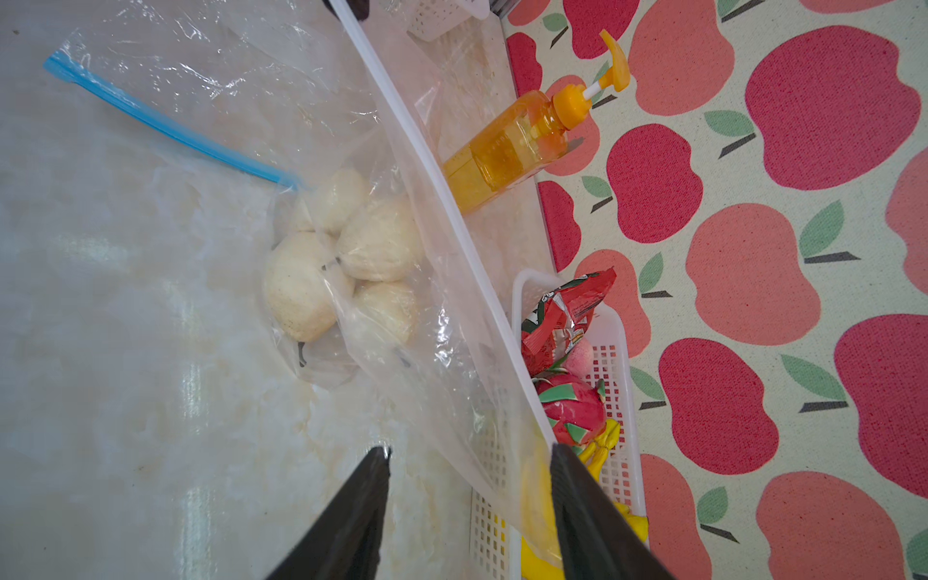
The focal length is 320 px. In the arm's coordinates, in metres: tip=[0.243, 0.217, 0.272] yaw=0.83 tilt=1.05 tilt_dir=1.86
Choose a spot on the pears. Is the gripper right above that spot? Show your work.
Pears: at (300, 286)
Spot straight below the gripper: (262, 431)
Offset right in the image ≈ -0.010 m (measured parallel to the ground, though from here the point appears right of the landing spot)
Offset up in the image ≈ 0.100 m
Image right, in the arm's axes = (cos(yaw), sin(yaw)) = (cos(0.83), sin(0.83)) = (0.675, 0.738)
Image up, in the arm's axes = (-sin(yaw), cos(yaw)) = (-0.738, 0.675)
Move = offset right × image right + offset up × image up = -0.010 × (0.675, 0.738) + 0.100 × (-0.738, 0.675) = (-0.081, 0.060) m
Goal = tip + move = (0.243, 0.217) + (-0.081, 0.060) = (0.162, 0.277) m
Length of the move = √((-0.081)² + 0.060²) = 0.101 m
Lined up (within 0.02 m)? 0.101 ≥ 0.02, so no
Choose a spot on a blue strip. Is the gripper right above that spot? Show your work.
Blue strip: at (166, 124)
Spot straight below the gripper: (262, 431)
Offset right in the image ≈ -0.122 m
Offset up in the image ≈ 0.222 m
Image right, in the arm's axes = (cos(yaw), sin(yaw)) = (cos(0.83), sin(0.83)) = (0.675, 0.738)
Image up, in the arm's axes = (-sin(yaw), cos(yaw)) = (-0.738, 0.675)
Move = offset right × image right + offset up × image up = -0.122 × (0.675, 0.738) + 0.222 × (-0.738, 0.675) = (-0.246, 0.060) m
Goal = tip + move = (0.243, 0.217) + (-0.246, 0.060) = (-0.003, 0.277) m
Length of the move = √((-0.246)² + 0.060²) = 0.253 m
Lined up (within 0.02 m)? 0.253 ≥ 0.02, so no
